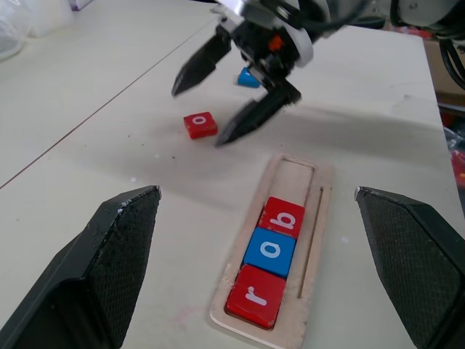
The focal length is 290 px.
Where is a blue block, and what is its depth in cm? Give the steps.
Position in the image: (270, 250)
Endpoints: (248, 244), (292, 259)
Size in the image = sqrt((292 - 248)^2 + (259 - 244)^2) = 46 px
True size: about 3.2 cm
Depth = focal length * true size / size in the image = 290 * 3.2 / 46 = 20.2 cm
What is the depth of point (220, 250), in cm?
20.4
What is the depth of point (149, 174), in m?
0.253
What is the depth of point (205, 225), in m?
0.217
